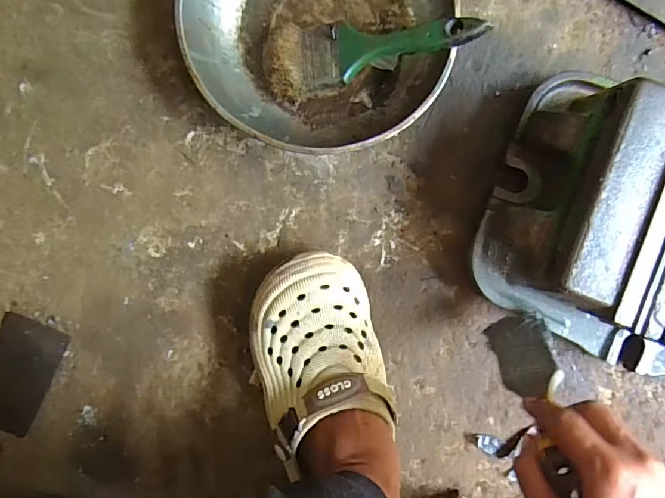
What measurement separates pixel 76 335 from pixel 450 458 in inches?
16.16

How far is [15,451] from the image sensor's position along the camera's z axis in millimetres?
541

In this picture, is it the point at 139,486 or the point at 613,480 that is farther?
the point at 139,486

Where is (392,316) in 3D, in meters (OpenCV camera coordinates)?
(0.065, 0.070, 0.491)

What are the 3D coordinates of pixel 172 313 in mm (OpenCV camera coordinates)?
(-163, 66, 510)

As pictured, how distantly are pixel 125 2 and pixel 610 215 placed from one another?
0.50 m

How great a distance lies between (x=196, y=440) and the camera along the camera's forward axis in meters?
0.52

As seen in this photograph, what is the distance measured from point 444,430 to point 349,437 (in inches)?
5.60

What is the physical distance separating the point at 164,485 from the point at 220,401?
0.11 meters

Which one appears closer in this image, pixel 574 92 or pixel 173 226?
pixel 574 92

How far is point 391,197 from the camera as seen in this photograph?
1.595 ft

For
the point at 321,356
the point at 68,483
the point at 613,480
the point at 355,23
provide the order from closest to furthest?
the point at 613,480, the point at 321,356, the point at 355,23, the point at 68,483

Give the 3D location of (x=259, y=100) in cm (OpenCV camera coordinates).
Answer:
(-7.1, -14.9, 48.3)

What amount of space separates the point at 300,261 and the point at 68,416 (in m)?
0.30

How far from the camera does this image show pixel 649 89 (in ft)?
1.12

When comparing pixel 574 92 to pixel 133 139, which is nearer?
pixel 574 92

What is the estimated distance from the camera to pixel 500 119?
1.566 ft

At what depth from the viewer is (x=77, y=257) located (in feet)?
1.68

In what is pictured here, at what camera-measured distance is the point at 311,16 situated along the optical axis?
48.4 centimetres

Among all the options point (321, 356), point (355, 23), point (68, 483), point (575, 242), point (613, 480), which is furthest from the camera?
point (68, 483)

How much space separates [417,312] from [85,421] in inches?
14.32

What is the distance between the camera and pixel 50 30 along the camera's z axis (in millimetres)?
504

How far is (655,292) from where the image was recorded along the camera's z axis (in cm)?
33.9
